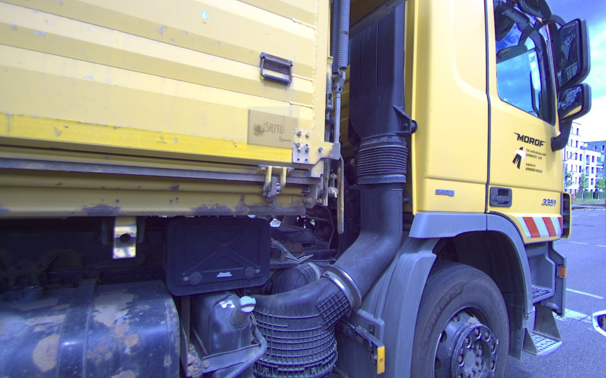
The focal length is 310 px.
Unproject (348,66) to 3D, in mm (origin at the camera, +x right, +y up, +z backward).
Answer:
(167, 430, -1138)

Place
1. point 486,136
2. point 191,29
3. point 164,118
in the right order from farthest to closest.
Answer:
point 486,136 → point 164,118 → point 191,29

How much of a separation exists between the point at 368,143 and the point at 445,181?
459 mm

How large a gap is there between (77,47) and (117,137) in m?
0.32

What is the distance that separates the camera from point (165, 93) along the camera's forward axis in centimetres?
128

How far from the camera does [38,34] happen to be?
1013 mm

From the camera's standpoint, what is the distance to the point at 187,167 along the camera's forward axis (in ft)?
3.71

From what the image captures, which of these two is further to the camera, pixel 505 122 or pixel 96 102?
pixel 505 122

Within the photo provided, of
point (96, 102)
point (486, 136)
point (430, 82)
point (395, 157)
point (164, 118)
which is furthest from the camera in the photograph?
point (486, 136)

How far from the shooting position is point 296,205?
2.95 metres

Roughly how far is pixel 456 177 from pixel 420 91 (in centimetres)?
52

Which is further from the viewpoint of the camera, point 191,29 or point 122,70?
point 122,70

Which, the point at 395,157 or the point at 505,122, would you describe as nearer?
the point at 395,157

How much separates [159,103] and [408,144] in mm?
1170

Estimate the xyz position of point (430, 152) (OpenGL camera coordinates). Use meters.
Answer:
(0.60, 0.16, -1.46)

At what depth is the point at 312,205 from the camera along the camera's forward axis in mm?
2755

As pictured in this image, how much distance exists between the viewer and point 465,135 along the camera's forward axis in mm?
1592

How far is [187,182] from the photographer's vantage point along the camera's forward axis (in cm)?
104

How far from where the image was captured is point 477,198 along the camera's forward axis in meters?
1.86

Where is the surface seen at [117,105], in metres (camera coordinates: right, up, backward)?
(-0.70, 0.30, -1.19)

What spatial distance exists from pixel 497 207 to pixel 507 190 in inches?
7.6

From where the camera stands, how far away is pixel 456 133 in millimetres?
1748

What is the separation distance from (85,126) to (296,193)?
1.83m
